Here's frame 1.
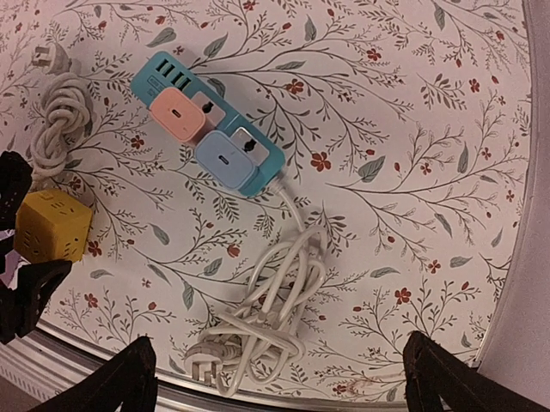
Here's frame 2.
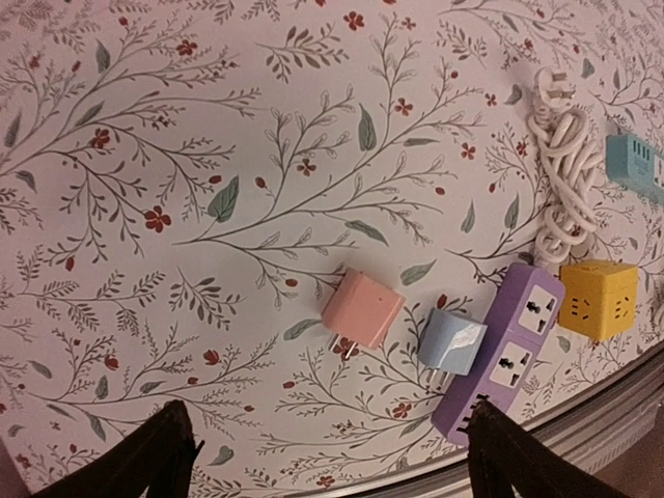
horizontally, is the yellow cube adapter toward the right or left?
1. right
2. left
1
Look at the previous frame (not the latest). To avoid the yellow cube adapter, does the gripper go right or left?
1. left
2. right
2
